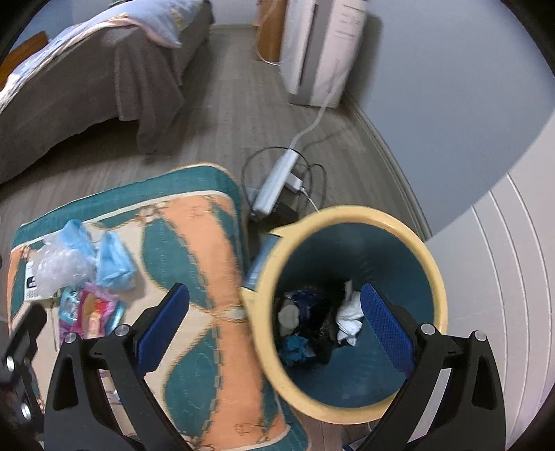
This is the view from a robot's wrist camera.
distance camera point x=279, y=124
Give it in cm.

75.5

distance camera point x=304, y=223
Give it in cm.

23.5

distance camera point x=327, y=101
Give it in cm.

83.2

